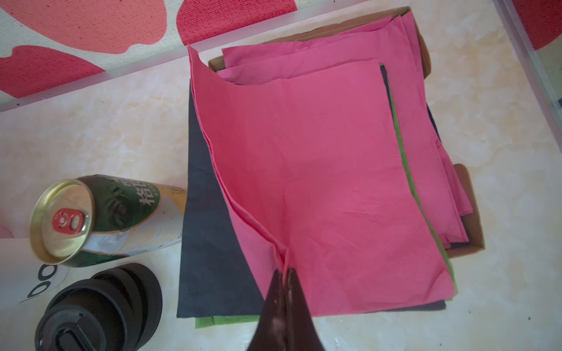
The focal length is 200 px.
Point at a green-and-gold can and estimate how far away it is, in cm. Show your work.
Pixel: (102, 218)
Endpoints: (101, 175), (115, 259)
Apparent size = √((115 - 101)² + (259 - 175)²) = 85 px
Actual size ≈ 6.2 cm
Depth = focal length · actual size / apparent size = 200 · 6.2 / 85 = 14.6 cm
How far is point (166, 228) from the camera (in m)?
0.188
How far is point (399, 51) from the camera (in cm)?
18.5
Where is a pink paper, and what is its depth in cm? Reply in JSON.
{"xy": [352, 245], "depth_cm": 15.9}
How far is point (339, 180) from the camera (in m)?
0.178
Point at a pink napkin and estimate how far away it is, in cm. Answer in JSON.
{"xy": [385, 44], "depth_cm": 18.8}
